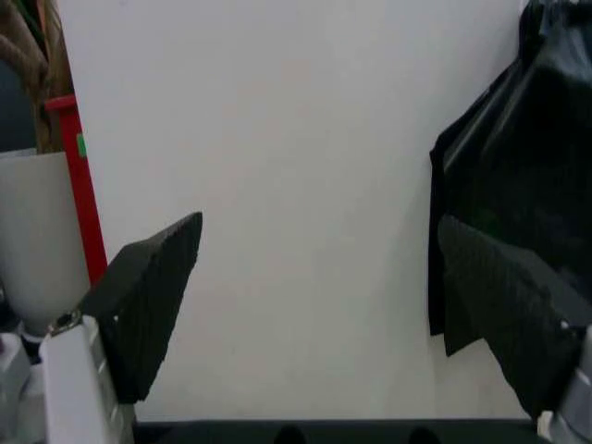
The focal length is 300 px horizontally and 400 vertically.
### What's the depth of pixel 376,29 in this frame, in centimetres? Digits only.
48

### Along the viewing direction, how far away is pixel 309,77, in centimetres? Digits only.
50

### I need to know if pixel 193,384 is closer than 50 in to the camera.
Yes.

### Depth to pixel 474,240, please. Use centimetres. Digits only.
10

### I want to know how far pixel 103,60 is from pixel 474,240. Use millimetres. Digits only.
612

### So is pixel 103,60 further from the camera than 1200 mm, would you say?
No.

